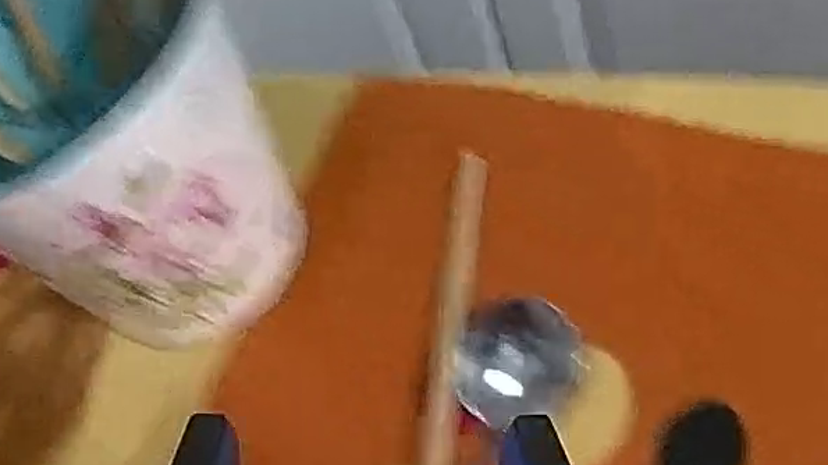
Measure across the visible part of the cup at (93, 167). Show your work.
Physical size ≈ 10.1 cm
Edges: (22, 265), (214, 2)
Apparent size = √((214 − 22)² + (265 − 2)²) = 326 px
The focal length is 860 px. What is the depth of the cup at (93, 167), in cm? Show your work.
Distance from the camera = focal length × physical size / apparent size = 860 × 10.1 / 326 = 26.6 cm
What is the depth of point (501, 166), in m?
0.316
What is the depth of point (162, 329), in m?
0.304
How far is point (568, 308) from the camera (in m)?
0.273
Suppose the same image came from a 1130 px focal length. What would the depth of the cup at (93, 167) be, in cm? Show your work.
Distance from the camera = focal length × physical size / apparent size = 1130 × 10.1 / 326 = 35.0 cm
